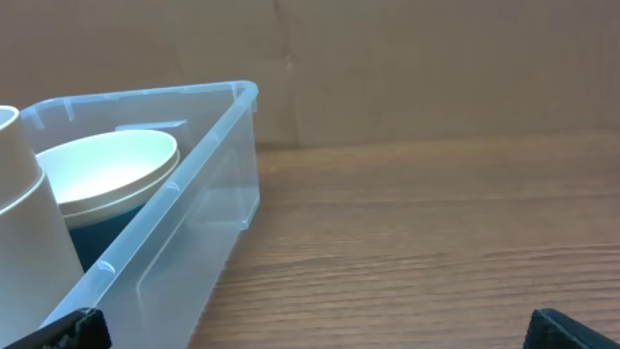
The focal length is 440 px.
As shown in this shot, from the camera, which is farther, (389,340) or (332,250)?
(332,250)

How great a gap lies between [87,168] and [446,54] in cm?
45.2

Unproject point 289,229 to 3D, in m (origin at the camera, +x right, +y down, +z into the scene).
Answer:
(-0.022, 0.057, 0.460)

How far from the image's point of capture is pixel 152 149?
0.461 meters

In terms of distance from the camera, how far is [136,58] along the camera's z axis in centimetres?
61.1

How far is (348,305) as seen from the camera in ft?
1.159

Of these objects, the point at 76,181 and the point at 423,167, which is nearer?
the point at 76,181

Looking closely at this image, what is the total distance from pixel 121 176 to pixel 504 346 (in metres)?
0.374

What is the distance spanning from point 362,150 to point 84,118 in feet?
1.169

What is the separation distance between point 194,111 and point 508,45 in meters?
0.398

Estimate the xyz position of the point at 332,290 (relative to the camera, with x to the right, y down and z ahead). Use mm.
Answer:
(19, 98, 372)

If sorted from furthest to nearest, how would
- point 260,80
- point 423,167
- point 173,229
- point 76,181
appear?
point 260,80 → point 423,167 → point 76,181 → point 173,229

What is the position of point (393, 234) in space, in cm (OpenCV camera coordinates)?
(8.1, 5.9, 43.0)

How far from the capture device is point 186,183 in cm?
29.0

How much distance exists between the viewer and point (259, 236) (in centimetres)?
45.7

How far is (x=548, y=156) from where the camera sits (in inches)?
20.95

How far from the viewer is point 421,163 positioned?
1.832 feet

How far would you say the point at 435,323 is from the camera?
1.067 feet

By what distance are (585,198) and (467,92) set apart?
206 mm

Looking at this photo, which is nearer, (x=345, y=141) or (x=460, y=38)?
(x=460, y=38)

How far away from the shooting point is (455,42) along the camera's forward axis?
55.7cm

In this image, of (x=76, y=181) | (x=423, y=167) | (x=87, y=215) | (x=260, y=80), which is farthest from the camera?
(x=260, y=80)

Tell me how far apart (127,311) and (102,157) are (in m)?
0.299
